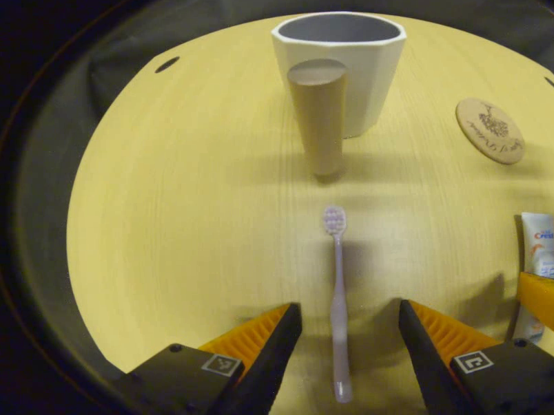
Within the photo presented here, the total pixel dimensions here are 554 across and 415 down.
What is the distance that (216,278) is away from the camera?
164mm

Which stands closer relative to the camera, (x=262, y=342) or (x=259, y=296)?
(x=262, y=342)

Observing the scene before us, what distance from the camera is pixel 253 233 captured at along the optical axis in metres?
0.16

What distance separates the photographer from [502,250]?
0.10m

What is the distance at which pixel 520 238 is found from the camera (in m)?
0.10

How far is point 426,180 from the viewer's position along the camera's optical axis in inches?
5.49

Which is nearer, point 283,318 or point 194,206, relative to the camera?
point 283,318

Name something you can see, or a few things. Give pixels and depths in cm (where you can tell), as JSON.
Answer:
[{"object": "wooden desktop", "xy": [190, 226], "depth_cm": 18.2}, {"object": "white cup", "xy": [370, 76]}, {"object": "tube", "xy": [537, 246]}, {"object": "wooden handle", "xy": [318, 118]}, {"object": "pale purple toothbrush", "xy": [339, 308], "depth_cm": 12.9}, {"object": "coaster", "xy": [490, 130]}]

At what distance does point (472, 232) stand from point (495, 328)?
0.367 ft

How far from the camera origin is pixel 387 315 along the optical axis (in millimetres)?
126

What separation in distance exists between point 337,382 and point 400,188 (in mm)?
176

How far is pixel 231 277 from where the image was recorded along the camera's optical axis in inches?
6.33

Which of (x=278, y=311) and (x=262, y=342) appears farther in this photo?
(x=278, y=311)

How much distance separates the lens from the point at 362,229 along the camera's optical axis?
0.14 m

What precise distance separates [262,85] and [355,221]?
186mm

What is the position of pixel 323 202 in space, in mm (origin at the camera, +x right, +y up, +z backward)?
(33, 4, -157)

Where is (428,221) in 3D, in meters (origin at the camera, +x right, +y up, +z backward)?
(0.109, -0.011, -0.132)

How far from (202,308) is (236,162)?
5.56 inches
